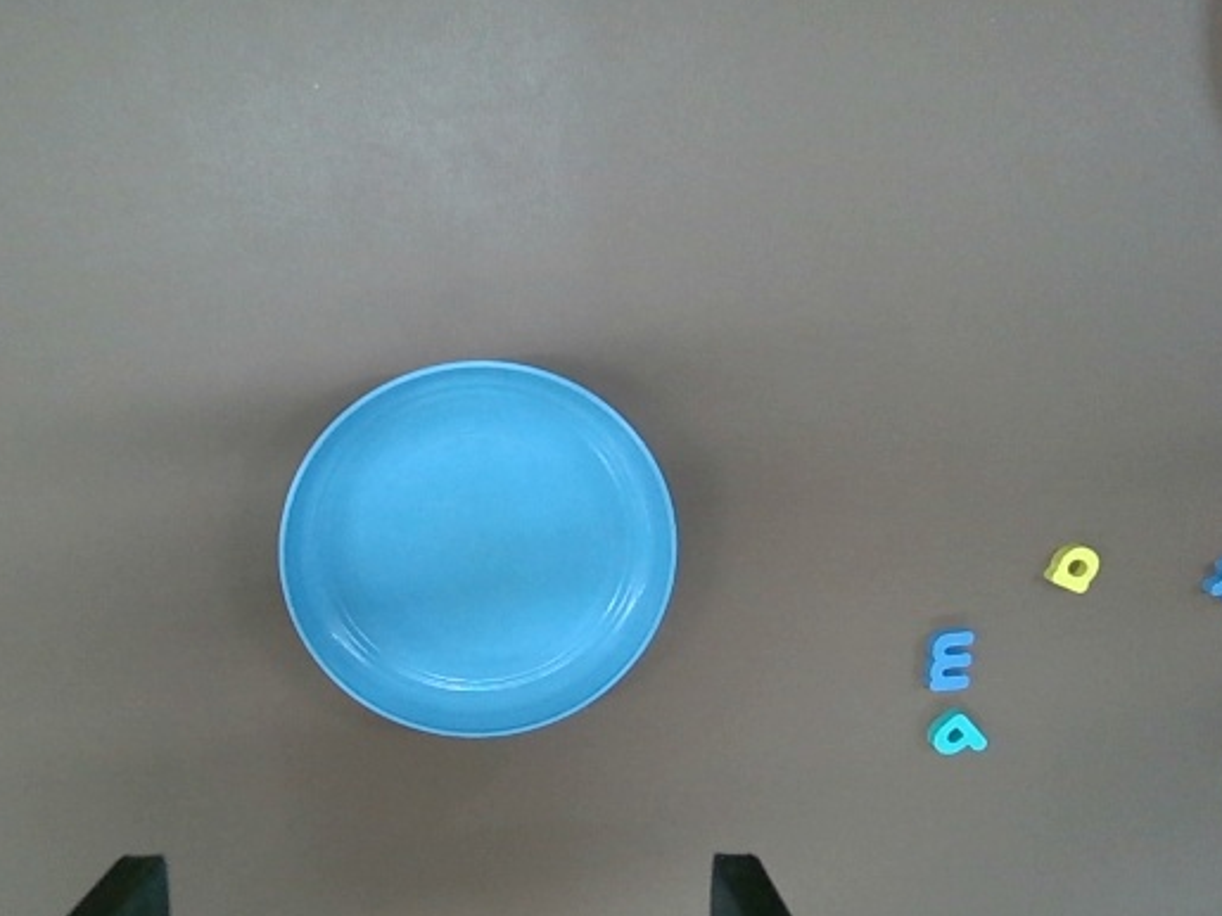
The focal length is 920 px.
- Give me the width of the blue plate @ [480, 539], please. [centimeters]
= 19
